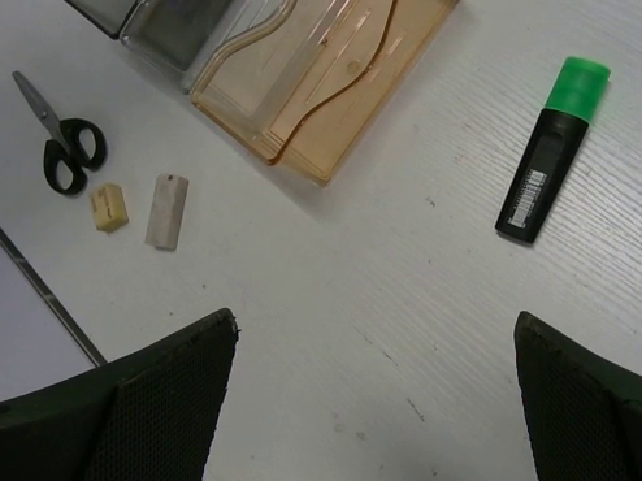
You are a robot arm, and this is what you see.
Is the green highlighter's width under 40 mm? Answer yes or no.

yes

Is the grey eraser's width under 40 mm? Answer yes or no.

yes

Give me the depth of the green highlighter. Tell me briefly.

Somewhere near 275 mm.

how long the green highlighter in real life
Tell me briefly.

Best guess, 104 mm.

